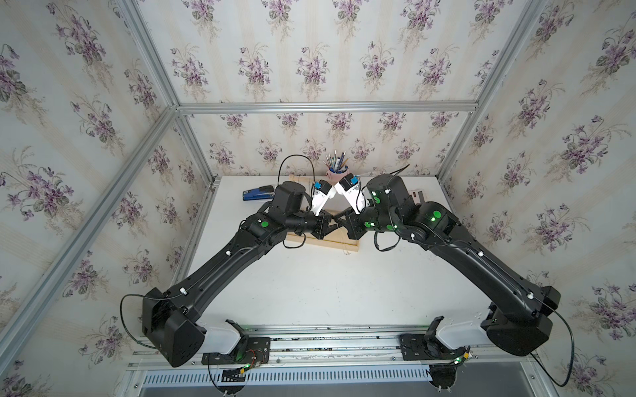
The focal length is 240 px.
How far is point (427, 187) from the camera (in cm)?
121.6
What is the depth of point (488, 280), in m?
0.41
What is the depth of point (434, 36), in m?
0.81
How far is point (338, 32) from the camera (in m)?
0.81
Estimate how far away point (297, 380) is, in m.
0.70
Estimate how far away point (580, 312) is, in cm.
63.2
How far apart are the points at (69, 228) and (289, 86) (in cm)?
77.9
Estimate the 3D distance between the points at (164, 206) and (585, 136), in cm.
131.4
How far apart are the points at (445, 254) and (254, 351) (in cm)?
63.3
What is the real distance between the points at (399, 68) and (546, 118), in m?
0.49
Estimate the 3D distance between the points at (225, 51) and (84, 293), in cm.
82.2
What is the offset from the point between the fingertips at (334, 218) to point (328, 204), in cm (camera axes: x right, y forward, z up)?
-1.7, -3.0, 3.8
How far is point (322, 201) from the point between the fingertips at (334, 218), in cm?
6.6
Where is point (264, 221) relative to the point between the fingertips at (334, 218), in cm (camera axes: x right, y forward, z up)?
-16.4, -12.1, 0.2
